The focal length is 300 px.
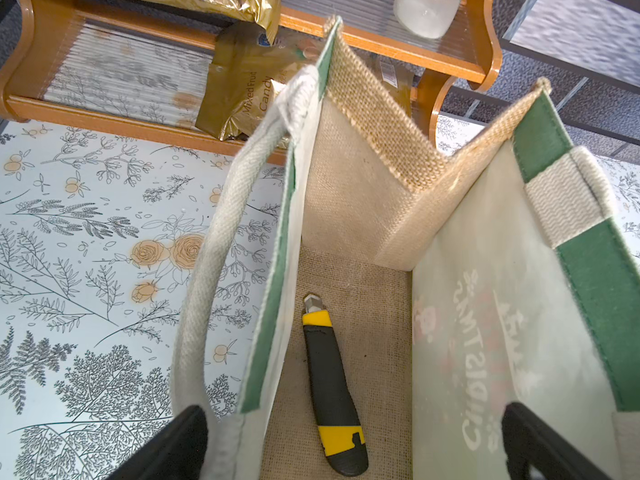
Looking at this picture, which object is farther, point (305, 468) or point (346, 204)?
point (305, 468)

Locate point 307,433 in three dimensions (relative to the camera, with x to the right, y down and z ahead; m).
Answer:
(-0.010, 0.164, 0.276)

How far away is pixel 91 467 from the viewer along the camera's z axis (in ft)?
0.842

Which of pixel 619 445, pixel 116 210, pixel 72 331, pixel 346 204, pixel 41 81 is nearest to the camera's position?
pixel 619 445

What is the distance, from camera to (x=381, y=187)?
0.196 meters

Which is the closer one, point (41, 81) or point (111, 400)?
point (111, 400)

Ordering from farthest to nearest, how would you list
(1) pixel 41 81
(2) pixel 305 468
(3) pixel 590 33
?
(3) pixel 590 33 > (1) pixel 41 81 > (2) pixel 305 468

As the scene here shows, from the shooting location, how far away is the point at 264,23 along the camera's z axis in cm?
24.9

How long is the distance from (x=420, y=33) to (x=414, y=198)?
21.8cm

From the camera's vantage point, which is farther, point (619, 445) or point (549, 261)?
point (549, 261)

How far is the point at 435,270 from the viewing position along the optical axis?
0.266m

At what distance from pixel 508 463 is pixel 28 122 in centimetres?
50.0

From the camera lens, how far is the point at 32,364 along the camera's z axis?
27.9cm

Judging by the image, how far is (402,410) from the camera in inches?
11.67

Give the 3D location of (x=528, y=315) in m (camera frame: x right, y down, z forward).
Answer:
(0.119, 0.040, 0.162)

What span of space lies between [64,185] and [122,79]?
0.153 meters

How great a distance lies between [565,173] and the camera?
0.444 feet

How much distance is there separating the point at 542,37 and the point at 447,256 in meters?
0.419

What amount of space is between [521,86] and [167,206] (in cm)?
57.4

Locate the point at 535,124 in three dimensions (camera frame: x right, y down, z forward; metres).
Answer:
(0.115, -0.058, 0.152)

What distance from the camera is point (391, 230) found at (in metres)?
0.236

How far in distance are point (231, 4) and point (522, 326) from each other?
0.291 meters

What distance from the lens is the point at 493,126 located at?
0.164 metres
